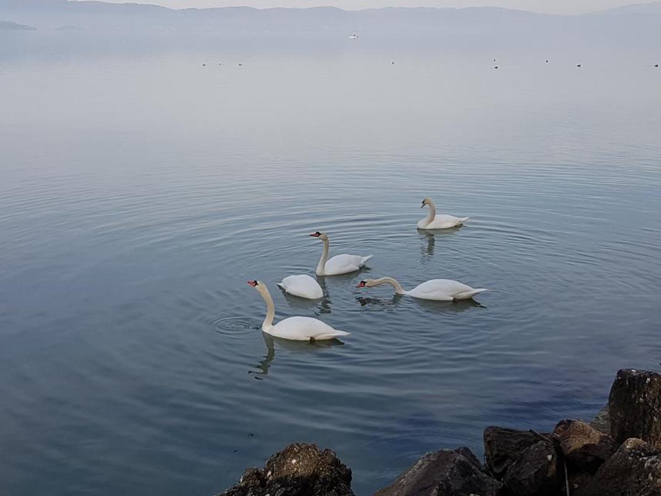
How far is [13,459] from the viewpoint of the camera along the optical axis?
13067 mm

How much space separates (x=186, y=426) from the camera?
13.9 metres

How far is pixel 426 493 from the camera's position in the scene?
32.8 ft

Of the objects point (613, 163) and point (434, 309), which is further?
point (613, 163)

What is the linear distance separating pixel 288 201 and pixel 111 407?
1419 cm

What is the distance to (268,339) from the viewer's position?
17305 mm

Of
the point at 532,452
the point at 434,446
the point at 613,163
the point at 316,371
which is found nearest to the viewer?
the point at 532,452

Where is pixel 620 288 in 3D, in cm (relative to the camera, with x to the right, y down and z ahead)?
(631, 90, 1984)

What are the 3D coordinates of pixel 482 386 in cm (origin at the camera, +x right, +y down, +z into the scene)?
(254, 231, 1520)

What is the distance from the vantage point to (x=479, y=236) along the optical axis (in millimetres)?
24107

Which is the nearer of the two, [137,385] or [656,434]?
[656,434]

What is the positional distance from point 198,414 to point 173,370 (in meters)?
1.71

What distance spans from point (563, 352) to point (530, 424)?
2.93 metres

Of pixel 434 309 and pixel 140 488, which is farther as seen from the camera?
pixel 434 309

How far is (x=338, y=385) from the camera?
1537cm

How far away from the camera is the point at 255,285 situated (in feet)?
57.4

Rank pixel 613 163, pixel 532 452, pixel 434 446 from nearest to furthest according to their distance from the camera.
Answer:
pixel 532 452 < pixel 434 446 < pixel 613 163

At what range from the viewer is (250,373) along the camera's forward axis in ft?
52.2

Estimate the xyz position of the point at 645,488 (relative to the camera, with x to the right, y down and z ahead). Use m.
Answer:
(3.25, 2.49, 9.45)

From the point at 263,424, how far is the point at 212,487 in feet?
6.06

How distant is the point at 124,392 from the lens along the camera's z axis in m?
15.1

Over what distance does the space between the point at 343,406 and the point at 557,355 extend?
14.2 ft

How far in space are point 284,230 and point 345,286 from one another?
4.68 meters
